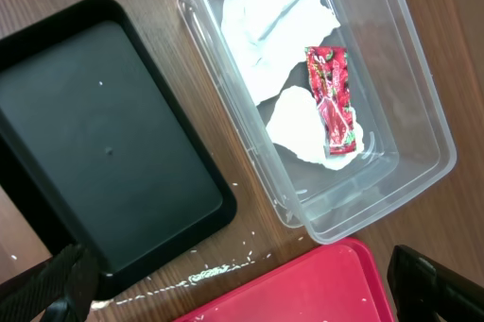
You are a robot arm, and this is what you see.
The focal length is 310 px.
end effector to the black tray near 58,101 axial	0.248 metres
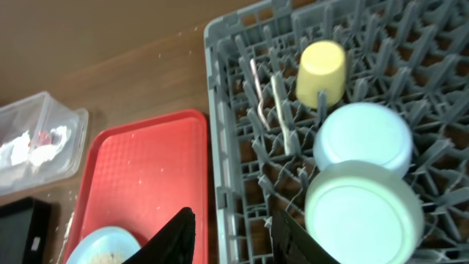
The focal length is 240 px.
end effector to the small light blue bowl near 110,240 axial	0.240 metres
